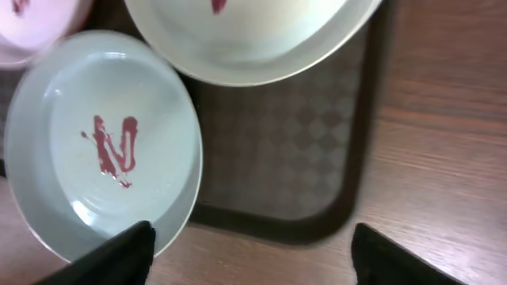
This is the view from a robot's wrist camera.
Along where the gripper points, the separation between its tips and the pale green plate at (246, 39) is 5 inches.
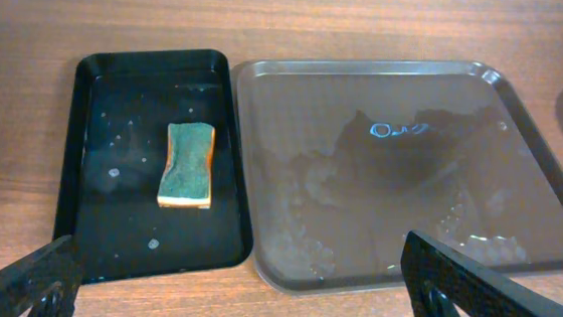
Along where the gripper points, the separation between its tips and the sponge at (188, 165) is 9 inches.
